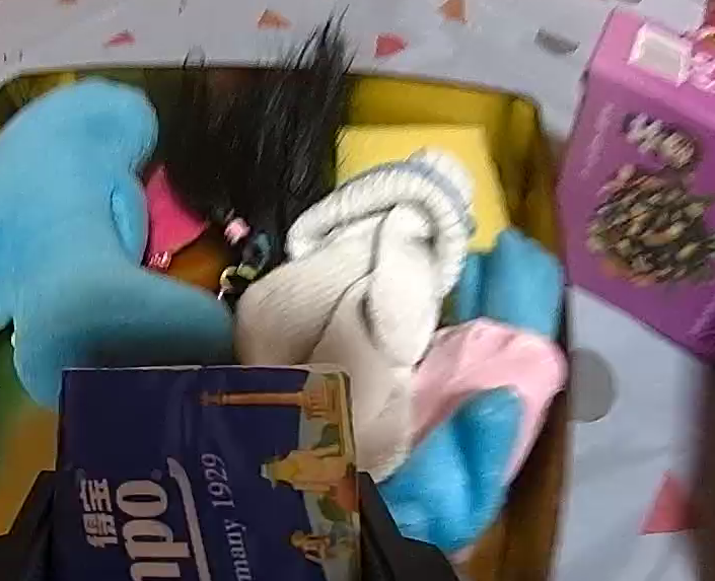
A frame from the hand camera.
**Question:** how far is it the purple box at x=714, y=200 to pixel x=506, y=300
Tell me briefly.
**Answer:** They're about 0.090 meters apart.

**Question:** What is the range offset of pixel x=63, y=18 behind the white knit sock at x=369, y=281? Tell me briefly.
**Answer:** Pixel x=63, y=18 is farther by 0.272 meters.

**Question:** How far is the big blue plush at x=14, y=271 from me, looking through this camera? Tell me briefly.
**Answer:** Its depth is about 0.181 meters.

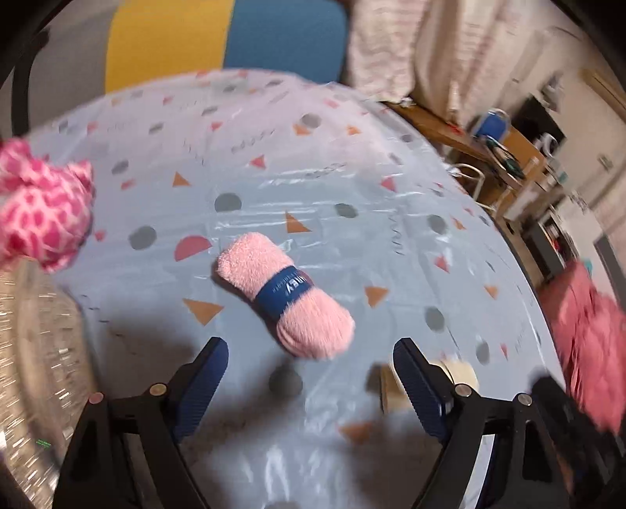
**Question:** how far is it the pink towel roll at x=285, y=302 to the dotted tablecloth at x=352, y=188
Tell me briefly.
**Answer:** They're about 0.201 meters apart.

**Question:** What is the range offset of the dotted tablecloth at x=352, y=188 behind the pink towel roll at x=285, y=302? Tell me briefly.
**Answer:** The dotted tablecloth at x=352, y=188 is farther by 0.131 meters.

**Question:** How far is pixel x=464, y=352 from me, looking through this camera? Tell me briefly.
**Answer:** Its depth is about 0.226 meters.

